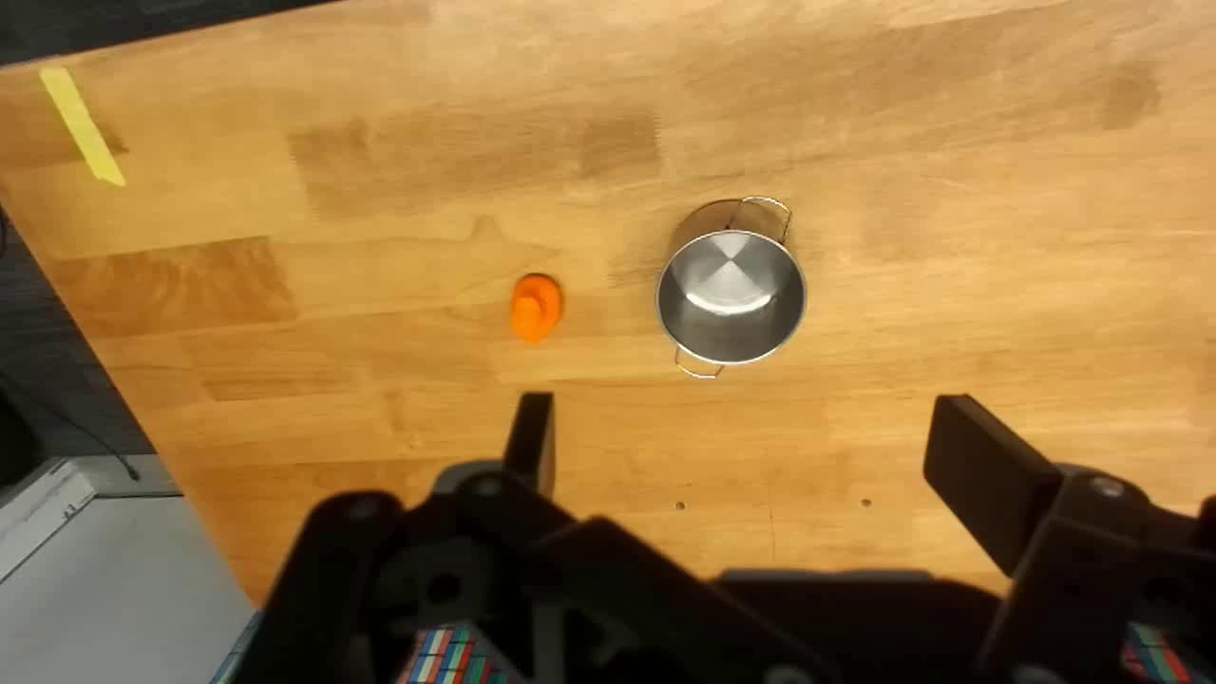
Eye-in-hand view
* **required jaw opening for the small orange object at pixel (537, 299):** 4 centimetres
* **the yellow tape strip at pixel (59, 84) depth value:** 51 centimetres
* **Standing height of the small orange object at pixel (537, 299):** 4 centimetres
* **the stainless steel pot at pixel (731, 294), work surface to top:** 5 centimetres
